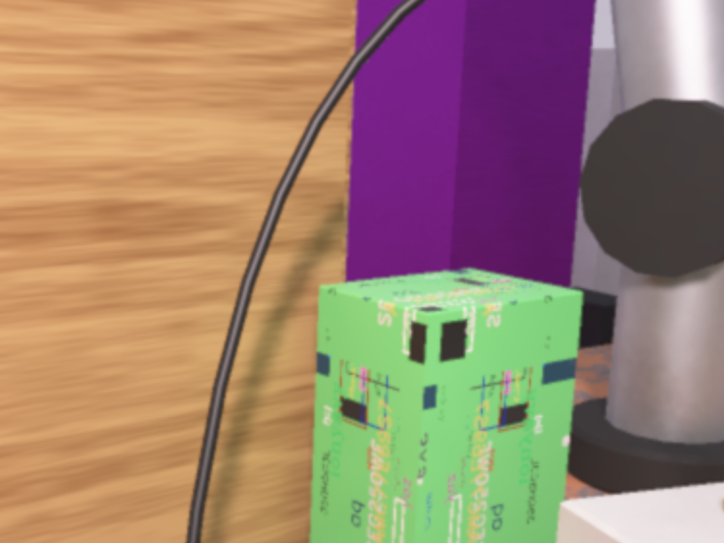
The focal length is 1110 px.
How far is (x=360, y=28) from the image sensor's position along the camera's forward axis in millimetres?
2311

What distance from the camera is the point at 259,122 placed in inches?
18.04

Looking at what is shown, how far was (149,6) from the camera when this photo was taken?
1.362 feet

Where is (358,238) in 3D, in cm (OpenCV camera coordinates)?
(-0.9, -6.9, 236.2)

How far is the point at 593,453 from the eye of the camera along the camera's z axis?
2.385 ft

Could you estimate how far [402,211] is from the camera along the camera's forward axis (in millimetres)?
2235

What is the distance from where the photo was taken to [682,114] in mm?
681

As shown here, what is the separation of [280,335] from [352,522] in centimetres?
8.7

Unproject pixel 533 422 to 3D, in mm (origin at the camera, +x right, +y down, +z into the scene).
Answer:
(74, 66, 485)

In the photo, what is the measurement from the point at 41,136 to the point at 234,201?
91mm

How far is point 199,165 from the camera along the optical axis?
0.441 m

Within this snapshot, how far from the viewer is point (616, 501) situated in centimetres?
42.7
